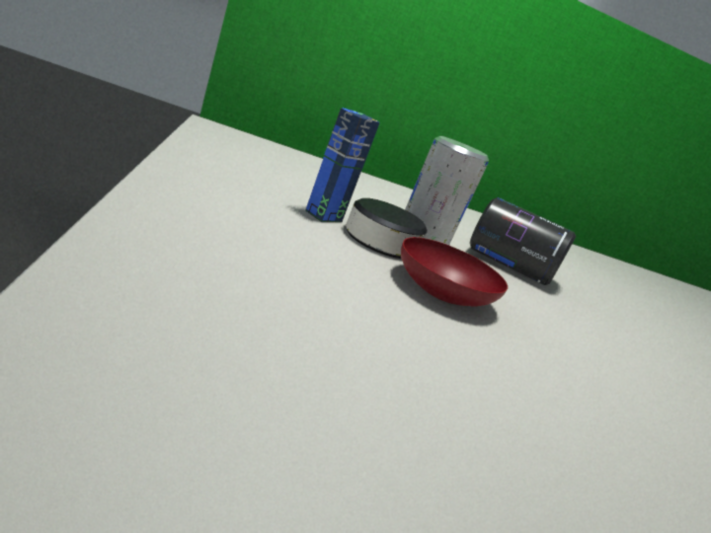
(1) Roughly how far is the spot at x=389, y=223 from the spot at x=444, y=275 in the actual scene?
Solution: Roughly 7.9cm.
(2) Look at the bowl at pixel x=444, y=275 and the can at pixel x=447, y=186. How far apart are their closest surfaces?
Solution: Roughly 5.0cm.
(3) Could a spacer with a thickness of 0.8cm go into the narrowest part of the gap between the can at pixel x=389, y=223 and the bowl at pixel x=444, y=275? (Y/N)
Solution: N.
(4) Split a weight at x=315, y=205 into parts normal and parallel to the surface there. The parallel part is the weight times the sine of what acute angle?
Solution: Roughly 90°.
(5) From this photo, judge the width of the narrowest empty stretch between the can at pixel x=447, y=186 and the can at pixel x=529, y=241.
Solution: Roughly 3.3cm.
